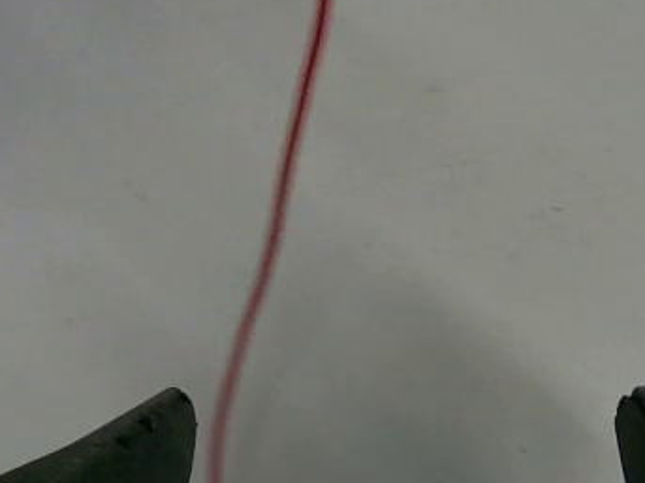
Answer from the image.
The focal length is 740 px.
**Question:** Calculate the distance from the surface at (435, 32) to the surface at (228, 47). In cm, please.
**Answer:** 9.1 centimetres.

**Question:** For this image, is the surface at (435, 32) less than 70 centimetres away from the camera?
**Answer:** Yes.

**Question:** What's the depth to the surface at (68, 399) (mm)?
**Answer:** 306 millimetres.

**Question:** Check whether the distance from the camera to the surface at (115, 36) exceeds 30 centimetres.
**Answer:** Yes.

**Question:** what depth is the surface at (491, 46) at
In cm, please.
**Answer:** 30.6 centimetres.

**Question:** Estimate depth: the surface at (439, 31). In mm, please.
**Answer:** 314 millimetres.

